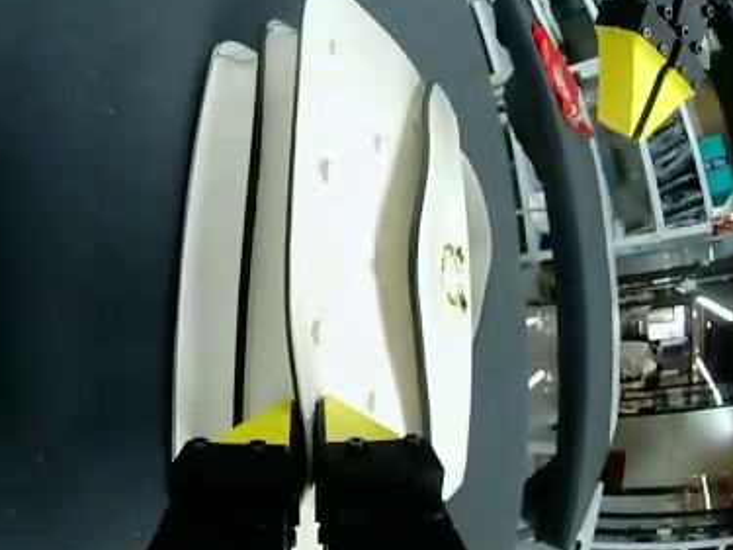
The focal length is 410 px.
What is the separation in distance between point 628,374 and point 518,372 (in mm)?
4826

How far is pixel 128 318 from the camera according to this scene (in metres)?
0.12

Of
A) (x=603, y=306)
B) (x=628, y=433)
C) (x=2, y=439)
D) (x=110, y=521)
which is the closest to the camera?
(x=2, y=439)

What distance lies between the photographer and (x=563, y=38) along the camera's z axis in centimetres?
286.4

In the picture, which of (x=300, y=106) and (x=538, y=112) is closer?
(x=300, y=106)

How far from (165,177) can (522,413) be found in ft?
1.39

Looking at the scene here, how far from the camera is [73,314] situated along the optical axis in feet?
0.34

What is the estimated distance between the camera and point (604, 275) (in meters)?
1.23

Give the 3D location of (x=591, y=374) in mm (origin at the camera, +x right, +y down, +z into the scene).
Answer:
(553, 247, 886)

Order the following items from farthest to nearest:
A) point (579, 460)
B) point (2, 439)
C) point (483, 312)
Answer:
point (579, 460)
point (483, 312)
point (2, 439)

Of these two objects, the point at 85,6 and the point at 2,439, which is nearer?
the point at 2,439

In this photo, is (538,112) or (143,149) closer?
(143,149)

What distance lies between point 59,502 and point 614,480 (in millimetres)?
5021

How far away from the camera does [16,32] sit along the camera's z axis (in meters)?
0.09

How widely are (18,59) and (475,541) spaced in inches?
17.91

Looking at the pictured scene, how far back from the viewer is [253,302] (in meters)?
0.11

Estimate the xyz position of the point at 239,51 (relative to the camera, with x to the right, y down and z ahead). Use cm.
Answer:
(-5.3, -9.8, 15.6)

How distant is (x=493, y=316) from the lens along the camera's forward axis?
1.186ft

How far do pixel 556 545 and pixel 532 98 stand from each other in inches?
43.70

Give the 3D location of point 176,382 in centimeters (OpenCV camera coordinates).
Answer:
(-6.4, 3.8, 12.8)

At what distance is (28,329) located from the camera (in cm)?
9.2

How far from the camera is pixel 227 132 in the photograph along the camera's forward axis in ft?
0.47

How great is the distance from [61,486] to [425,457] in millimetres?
111
